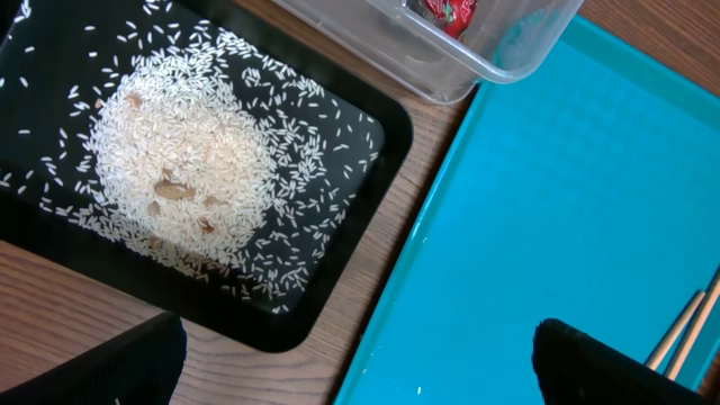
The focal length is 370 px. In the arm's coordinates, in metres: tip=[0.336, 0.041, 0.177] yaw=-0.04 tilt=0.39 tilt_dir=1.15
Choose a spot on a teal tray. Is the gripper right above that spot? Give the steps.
Teal tray: at (566, 232)
Spot straight below the gripper: (323, 225)
Offset right in the image ≈ 0.199 m
Offset up in the image ≈ -0.008 m
Image right, in the arm's axes = (cos(yaw), sin(yaw)) = (cos(-0.04), sin(-0.04)) = (0.999, -0.040)
Image up, in the arm's axes = (-sin(yaw), cos(yaw)) = (0.040, 0.999)
Move = offset right * image right + offset up * image up = 0.199 * (0.999, -0.040) + (-0.008) * (0.040, 0.999) = (0.198, -0.016) m
Target = tip + move = (0.336, 0.041) + (0.198, -0.016) = (0.534, 0.025) m
Distance to move = sqrt(0.198^2 + (-0.016)^2) = 0.199 m
Lined up (within 0.02 m)? 0.199 >= 0.02, so no
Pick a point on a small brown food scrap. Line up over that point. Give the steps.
Small brown food scrap: at (171, 190)
Spot straight below the gripper: (323, 225)
Offset right in the image ≈ -0.105 m
Offset up in the image ≈ 0.026 m
Image right, in the arm's axes = (cos(yaw), sin(yaw)) = (cos(-0.04), sin(-0.04)) = (0.999, -0.040)
Image up, in the arm's axes = (-sin(yaw), cos(yaw)) = (0.040, 0.999)
Move = offset right * image right + offset up * image up = -0.105 * (0.999, -0.040) + 0.026 * (0.040, 0.999) = (-0.104, 0.030) m
Target = tip + move = (0.336, 0.041) + (-0.104, 0.030) = (0.232, 0.071) m
Distance to move = sqrt((-0.104)^2 + 0.030^2) = 0.108 m
Lined up before the move (within 0.02 m)? 0.108 >= 0.02, so no
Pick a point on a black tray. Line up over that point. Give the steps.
Black tray: at (56, 68)
Spot straight below the gripper: (323, 225)
Offset right in the image ≈ -0.173 m
Offset up in the image ≈ 0.105 m
Image right, in the arm's axes = (cos(yaw), sin(yaw)) = (cos(-0.04), sin(-0.04)) = (0.999, -0.040)
Image up, in the arm's axes = (-sin(yaw), cos(yaw)) = (0.040, 0.999)
Move = offset right * image right + offset up * image up = -0.173 * (0.999, -0.040) + 0.105 * (0.040, 0.999) = (-0.169, 0.112) m
Target = tip + move = (0.336, 0.041) + (-0.169, 0.112) = (0.167, 0.153) m
Distance to move = sqrt((-0.169)^2 + 0.112^2) = 0.203 m
Lined up before the move (within 0.02 m)? 0.203 >= 0.02, so no
